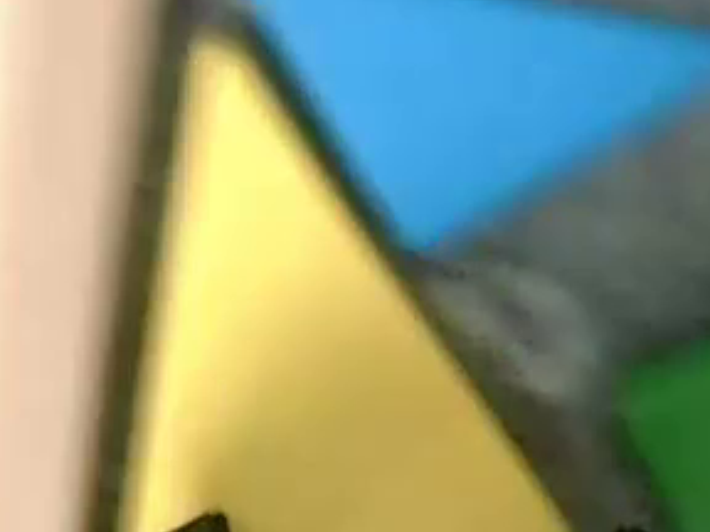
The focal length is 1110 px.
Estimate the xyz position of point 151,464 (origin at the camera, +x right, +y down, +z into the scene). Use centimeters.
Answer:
(-2.2, 2.1, 11.7)

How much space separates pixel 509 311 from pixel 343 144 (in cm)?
2.7

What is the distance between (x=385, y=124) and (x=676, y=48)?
2.7 centimetres

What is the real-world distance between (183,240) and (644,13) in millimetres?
49

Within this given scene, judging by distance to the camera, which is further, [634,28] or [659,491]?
[659,491]

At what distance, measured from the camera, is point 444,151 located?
10.5cm

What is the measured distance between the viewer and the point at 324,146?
11.2 centimetres

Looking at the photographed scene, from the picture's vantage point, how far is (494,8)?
0.102 meters

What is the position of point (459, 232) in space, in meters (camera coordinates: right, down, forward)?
(0.010, -0.003, 0.107)

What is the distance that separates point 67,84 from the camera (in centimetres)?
10.4

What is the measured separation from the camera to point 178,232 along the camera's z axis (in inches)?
4.26

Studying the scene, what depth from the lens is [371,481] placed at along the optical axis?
0.115 meters

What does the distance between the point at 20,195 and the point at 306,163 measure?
0.091ft

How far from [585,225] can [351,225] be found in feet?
0.081

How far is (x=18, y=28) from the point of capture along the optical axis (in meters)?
0.103

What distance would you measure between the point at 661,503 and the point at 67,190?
0.073m

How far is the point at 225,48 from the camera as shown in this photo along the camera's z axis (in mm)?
106

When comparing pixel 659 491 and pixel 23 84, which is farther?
pixel 659 491

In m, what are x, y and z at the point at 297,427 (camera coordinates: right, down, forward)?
(-0.006, 0.017, 0.114)

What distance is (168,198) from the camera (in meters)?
0.114
